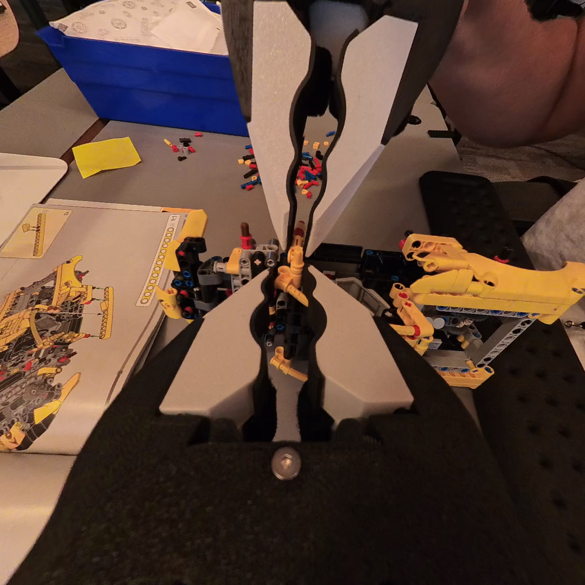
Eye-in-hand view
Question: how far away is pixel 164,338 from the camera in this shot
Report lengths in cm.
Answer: Approximately 22.9 cm

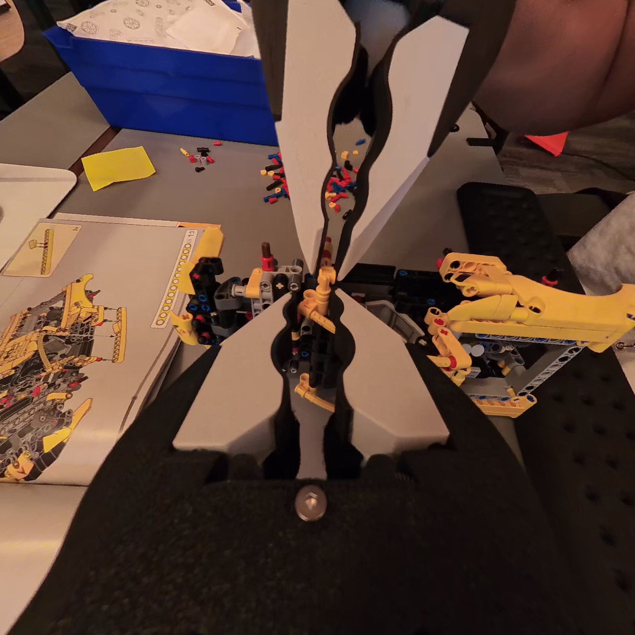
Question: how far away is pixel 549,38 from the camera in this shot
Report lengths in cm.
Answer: Approximately 20.0 cm

